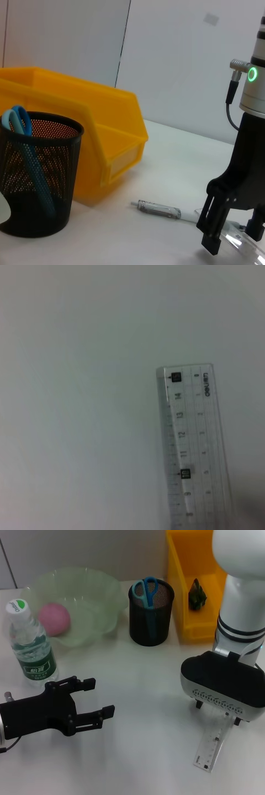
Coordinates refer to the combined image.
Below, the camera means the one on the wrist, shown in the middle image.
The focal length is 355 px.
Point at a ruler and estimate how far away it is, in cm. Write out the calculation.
Position in the image: (194, 447)
Endpoints: (163, 451), (223, 444)
Apparent size = √((223 − 163)² + (451 − 444)²) = 60 px
Actual size ≈ 3.2 cm
Distance from the camera = focal length × actual size / apparent size = 355 × 3.2 / 60 = 18.9 cm
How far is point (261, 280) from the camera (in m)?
0.19
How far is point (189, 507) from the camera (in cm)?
18.7
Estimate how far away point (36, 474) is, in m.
0.19
